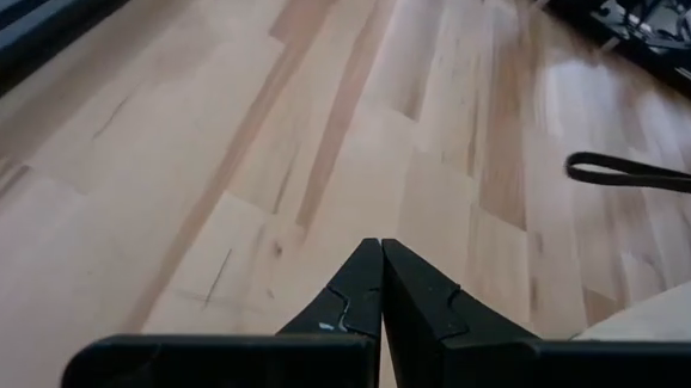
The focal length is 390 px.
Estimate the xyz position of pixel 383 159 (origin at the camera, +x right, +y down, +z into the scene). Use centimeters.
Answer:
(2.2, -2.0, 22.9)

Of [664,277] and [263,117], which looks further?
[664,277]

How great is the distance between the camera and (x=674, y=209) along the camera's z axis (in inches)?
13.76

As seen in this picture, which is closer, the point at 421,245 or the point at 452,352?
the point at 452,352

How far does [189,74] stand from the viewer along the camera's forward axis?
20.2 centimetres

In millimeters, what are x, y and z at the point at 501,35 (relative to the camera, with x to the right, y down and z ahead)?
(157, -160, 389)

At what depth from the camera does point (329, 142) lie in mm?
219

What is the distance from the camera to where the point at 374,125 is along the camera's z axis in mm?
241

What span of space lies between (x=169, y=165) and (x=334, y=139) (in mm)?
90

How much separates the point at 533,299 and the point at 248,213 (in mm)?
168

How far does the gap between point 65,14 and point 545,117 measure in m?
0.34

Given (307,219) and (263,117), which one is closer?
(307,219)

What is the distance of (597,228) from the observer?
28.4cm

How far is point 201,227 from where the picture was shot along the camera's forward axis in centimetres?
16.4

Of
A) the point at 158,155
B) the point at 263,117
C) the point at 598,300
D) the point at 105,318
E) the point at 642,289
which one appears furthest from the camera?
the point at 642,289

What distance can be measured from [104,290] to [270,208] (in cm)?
7.4

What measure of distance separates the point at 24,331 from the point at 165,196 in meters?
0.07

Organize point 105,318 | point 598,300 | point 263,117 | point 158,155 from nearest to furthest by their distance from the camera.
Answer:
1. point 105,318
2. point 158,155
3. point 263,117
4. point 598,300

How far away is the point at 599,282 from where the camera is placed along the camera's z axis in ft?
0.83

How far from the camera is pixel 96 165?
6.24 inches

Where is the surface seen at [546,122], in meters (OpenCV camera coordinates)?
(0.174, -0.062, 0.334)

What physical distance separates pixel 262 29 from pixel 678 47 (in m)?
0.56

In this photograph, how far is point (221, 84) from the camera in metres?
0.21
